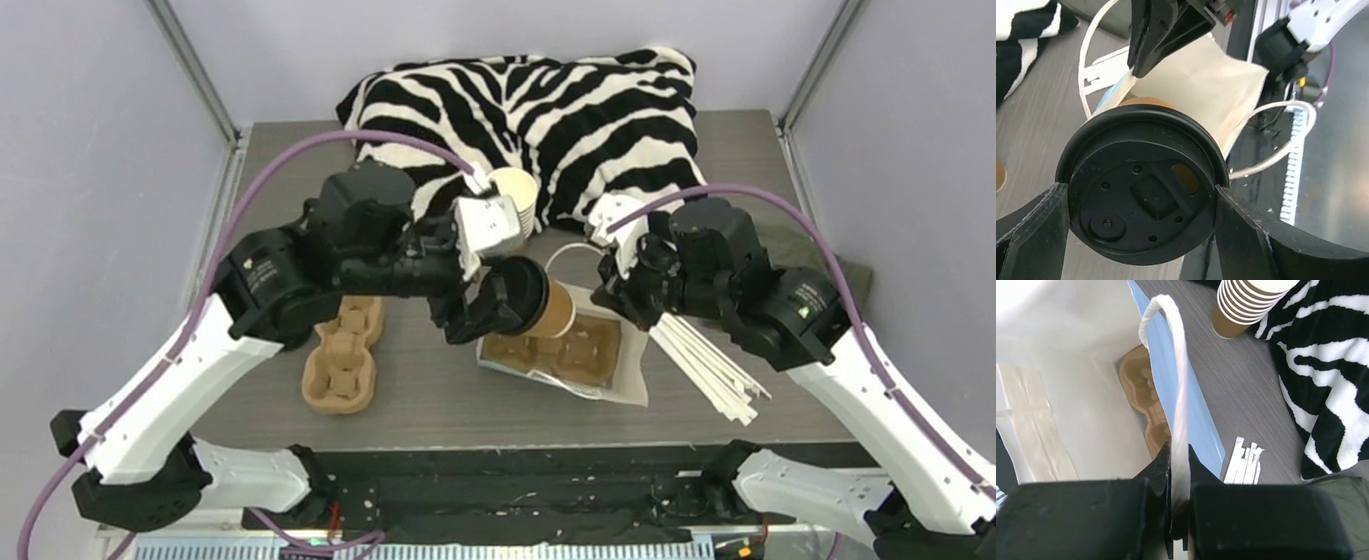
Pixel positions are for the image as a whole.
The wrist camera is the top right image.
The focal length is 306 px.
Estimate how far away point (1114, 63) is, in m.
0.587
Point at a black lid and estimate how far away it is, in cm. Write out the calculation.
Position in the image: (1142, 194)
Edge pixels: (1114, 259), (1166, 108)
Apparent size = √((1166 − 1114)² + (259 − 108)²) = 160 px
Real size ≈ 8.0 cm
Distance from the camera = focal length × real size ÷ apparent size = 306 × 8.0 ÷ 160 = 15.3 cm
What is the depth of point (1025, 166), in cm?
53.7
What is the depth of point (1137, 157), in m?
0.131
